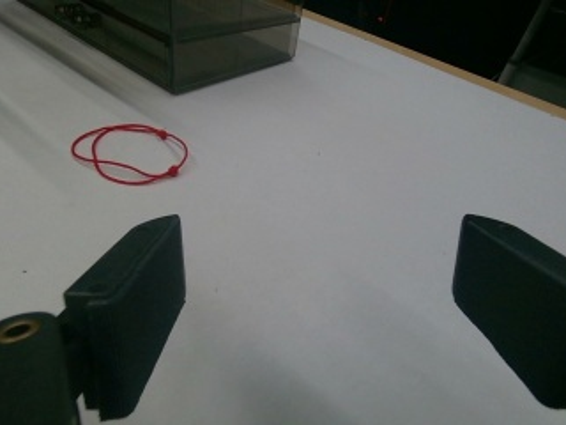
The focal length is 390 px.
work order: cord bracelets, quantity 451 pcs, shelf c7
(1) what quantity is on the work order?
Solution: 451 pcs
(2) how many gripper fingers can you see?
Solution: there are two gripper fingers.
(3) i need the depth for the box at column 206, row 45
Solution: 26.3 cm.
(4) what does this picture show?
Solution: it shows a robot gripper's two dark fingers open over a white table with a thin red cord loop and a see-through grey container on it.
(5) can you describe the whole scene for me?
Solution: the view looks down at a white tabletop between two dark gripper fingers. a looped red cord with small knots lies on the left, and a smoky transparent container sits behind it. past the table's light brown edge, the background is mostly dark.
